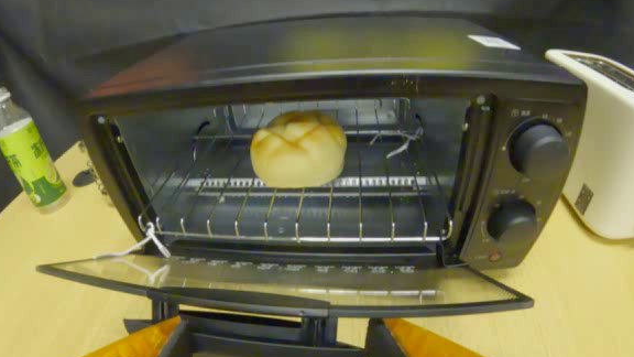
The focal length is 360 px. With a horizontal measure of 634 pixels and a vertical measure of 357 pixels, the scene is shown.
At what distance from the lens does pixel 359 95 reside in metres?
0.184

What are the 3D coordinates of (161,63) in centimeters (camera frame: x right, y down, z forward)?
(-12.4, -10.9, 26.0)

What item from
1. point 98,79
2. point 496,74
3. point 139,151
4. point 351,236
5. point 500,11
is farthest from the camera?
point 98,79

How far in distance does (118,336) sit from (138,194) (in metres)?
0.145

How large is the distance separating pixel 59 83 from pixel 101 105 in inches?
21.20

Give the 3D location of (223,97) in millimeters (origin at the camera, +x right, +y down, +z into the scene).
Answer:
(-51, -52, 190)

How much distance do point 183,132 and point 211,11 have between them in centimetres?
31.5

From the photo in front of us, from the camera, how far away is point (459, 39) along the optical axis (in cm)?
24.6

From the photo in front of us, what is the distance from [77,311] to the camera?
266 millimetres

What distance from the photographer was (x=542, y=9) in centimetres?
47.6

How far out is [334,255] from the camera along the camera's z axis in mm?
280

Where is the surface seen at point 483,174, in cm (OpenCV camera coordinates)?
(10.6, -0.4, 21.1)

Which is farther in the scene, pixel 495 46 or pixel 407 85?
pixel 495 46

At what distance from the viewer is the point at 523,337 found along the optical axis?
221 millimetres

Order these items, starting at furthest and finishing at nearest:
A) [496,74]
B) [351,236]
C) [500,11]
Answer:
[500,11]
[351,236]
[496,74]

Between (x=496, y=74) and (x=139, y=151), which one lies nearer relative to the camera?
(x=496, y=74)

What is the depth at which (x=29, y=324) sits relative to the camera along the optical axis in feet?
0.801

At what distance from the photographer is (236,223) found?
0.994ft

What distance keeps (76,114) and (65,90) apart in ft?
1.695

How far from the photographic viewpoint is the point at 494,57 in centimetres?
19.7

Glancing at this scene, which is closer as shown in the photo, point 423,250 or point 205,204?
point 423,250

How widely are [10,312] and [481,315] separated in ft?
1.515

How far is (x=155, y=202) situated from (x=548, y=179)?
0.956 ft
